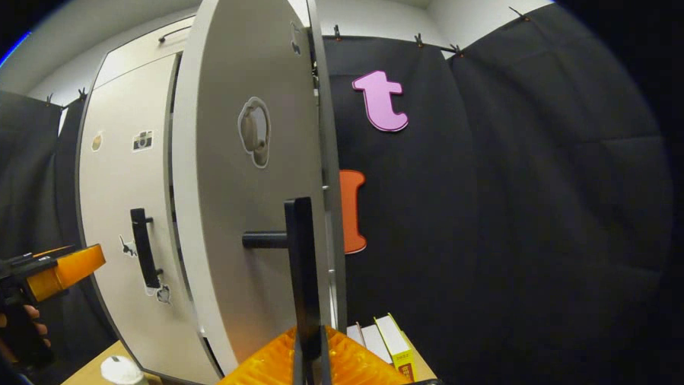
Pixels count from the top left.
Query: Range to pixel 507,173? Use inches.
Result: I'd estimate 29.6in.
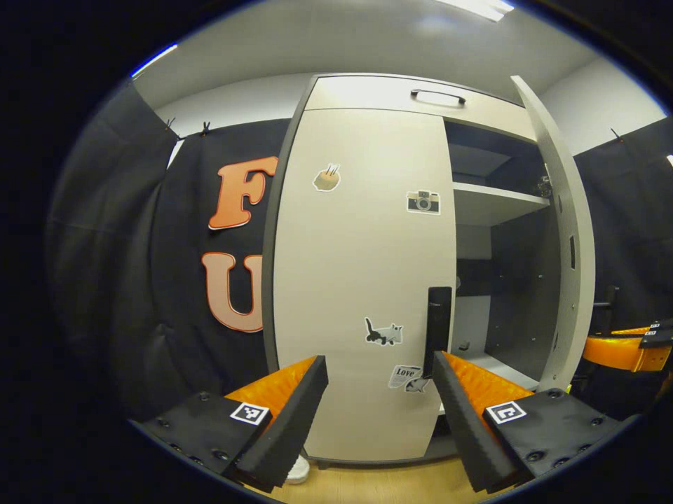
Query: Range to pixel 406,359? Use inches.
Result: I'd estimate 10.5in.
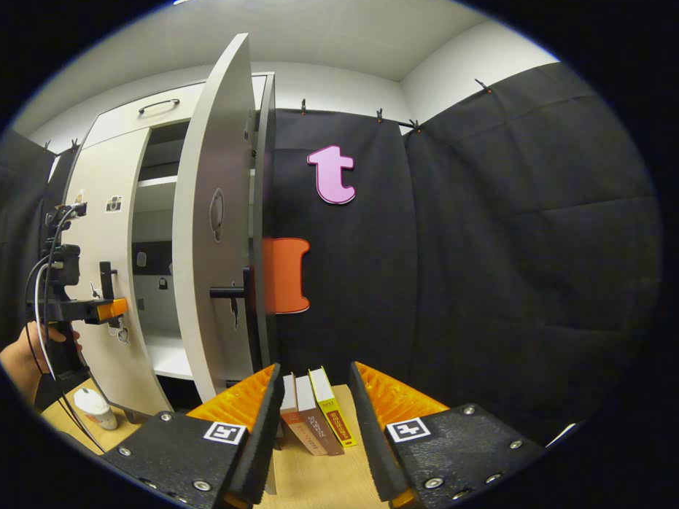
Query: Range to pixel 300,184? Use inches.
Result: I'd estimate 33.4in.
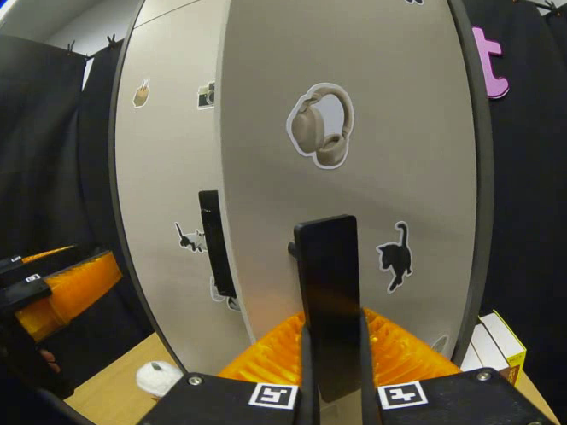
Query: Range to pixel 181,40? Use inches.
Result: I'd estimate 12.8in.
